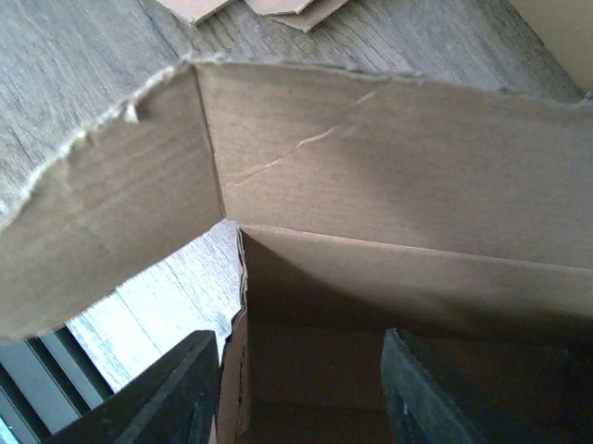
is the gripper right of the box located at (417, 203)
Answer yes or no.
No
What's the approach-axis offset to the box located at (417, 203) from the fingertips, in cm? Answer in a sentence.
Looking down the gripper's axis, the fingertips are behind the box located at (417, 203) by 0.9 cm.
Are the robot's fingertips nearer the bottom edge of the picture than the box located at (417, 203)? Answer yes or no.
Yes.
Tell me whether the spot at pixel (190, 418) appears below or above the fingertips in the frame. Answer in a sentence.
The spot at pixel (190, 418) appears below the fingertips in the frame.
